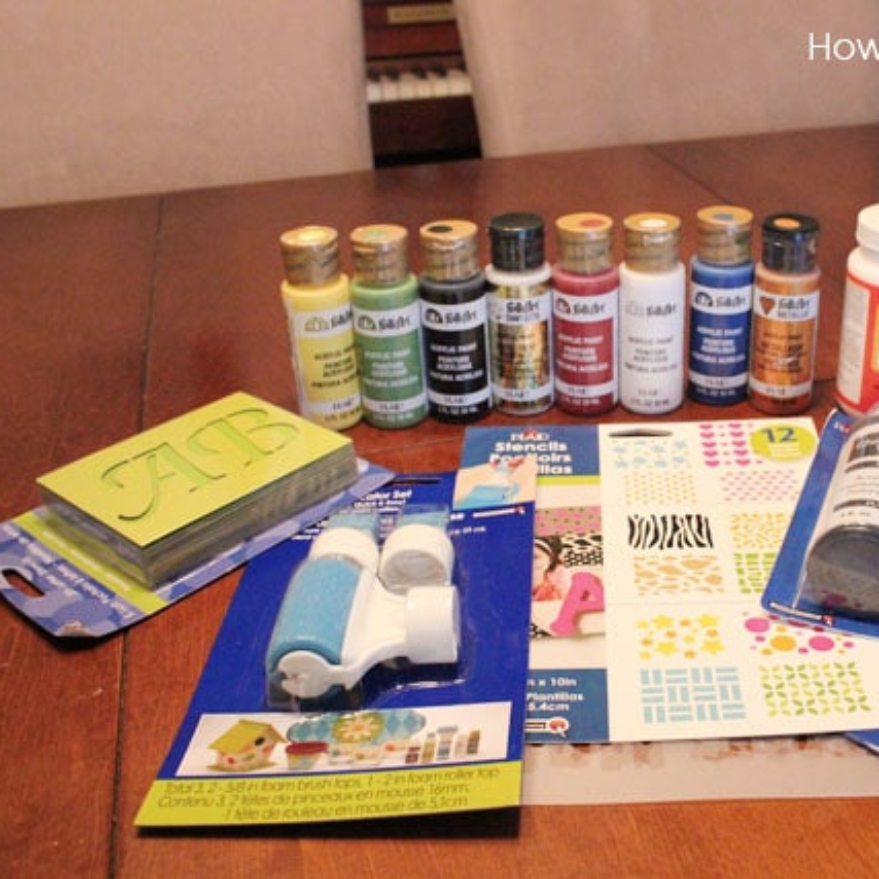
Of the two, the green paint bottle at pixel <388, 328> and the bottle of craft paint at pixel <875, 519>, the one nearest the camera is the bottle of craft paint.
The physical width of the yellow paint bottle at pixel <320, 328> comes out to 0.031 metres.
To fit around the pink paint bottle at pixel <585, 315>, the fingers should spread 0.033 metres.
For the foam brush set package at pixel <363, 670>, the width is 0.132 metres.
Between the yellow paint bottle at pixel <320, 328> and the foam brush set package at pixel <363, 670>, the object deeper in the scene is the yellow paint bottle.
